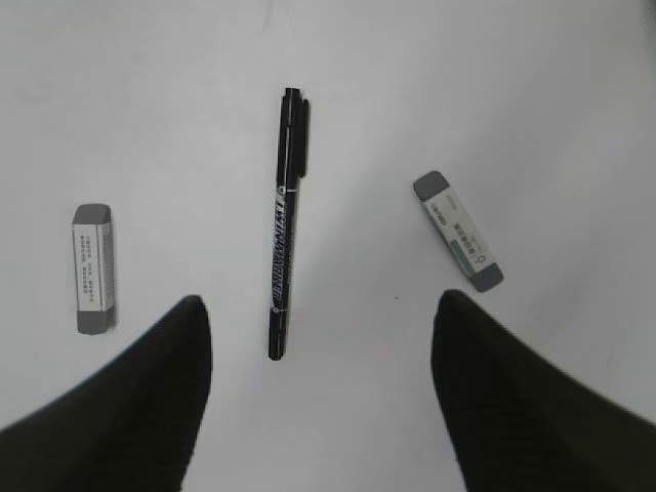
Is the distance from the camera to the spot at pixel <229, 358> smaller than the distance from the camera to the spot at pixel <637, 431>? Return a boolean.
False

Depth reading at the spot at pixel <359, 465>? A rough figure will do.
278 millimeters.

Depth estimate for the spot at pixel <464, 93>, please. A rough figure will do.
250 millimeters.

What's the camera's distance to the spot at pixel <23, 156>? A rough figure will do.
254 millimeters.

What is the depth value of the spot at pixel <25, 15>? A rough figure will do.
244 millimeters.

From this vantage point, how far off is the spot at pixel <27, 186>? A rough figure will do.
256 millimeters.

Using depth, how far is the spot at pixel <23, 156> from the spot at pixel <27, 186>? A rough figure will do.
15 millimeters.

